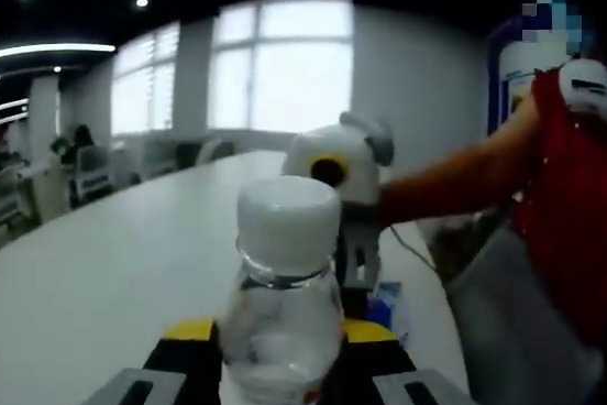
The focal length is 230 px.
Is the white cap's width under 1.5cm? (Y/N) N
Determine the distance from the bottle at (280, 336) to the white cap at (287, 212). 4.4cm
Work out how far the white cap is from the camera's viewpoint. 6.3cm
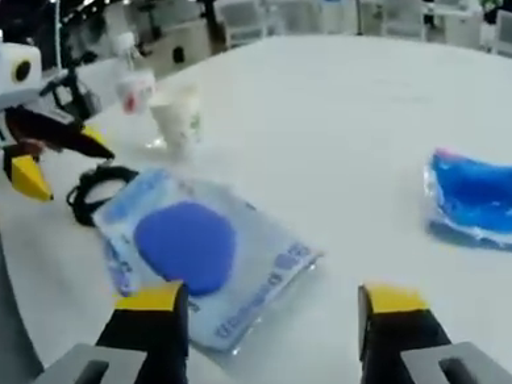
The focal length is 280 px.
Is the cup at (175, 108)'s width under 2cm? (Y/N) N
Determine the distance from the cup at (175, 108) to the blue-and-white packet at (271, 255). 21.9cm
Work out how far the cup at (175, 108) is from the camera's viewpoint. 32.4cm
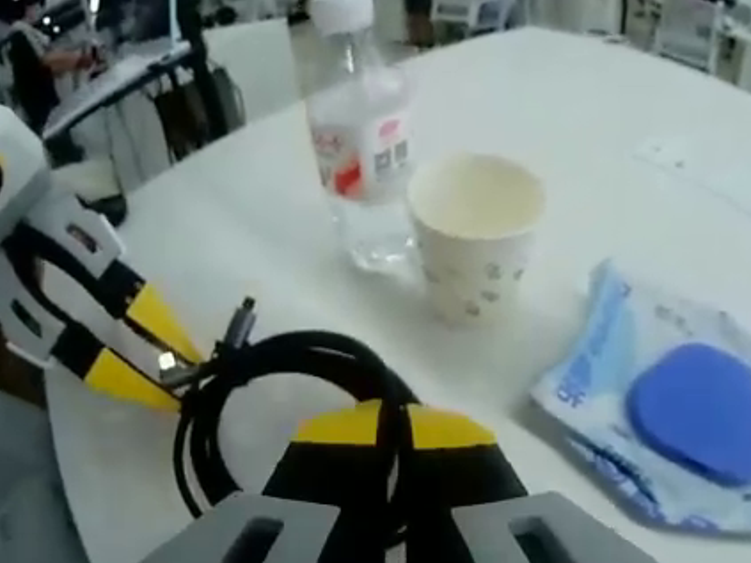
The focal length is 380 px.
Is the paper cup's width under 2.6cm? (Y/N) N
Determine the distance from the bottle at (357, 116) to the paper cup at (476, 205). 7.5cm
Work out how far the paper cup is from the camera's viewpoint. 18.1cm
